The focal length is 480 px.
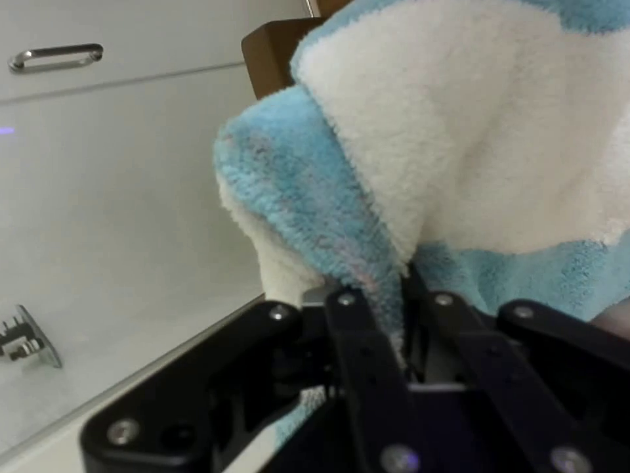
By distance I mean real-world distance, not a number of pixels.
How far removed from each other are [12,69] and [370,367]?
138.4 cm

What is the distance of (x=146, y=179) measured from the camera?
1379 mm

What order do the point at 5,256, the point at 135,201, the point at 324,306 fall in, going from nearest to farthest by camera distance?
the point at 324,306
the point at 5,256
the point at 135,201

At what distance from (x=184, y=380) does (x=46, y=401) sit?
132.2cm

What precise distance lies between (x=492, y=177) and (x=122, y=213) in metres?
1.316

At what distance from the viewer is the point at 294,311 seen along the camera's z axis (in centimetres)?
12.3

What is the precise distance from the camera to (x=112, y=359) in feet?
4.225

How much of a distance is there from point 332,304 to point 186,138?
56.56 inches

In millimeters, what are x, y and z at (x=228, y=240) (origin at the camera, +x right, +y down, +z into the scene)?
(-282, 14, 1543)

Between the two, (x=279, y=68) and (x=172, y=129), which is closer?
(x=279, y=68)

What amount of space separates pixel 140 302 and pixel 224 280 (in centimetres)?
27.9

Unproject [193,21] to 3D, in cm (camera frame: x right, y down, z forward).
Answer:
(-38.6, -68.4, 151.2)

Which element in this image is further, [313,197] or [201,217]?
[201,217]

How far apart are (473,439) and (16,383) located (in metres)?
1.335

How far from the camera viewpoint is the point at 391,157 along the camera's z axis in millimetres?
139

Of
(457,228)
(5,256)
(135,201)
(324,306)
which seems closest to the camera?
(324,306)

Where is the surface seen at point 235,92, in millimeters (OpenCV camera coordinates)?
(-267, -479, 1595)

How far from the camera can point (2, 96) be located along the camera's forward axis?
3.740 feet

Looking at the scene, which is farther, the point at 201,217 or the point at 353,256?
the point at 201,217

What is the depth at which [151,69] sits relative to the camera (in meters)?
1.408

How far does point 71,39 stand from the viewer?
125.9cm

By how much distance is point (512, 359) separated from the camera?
0.325 ft

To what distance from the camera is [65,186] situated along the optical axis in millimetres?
1229
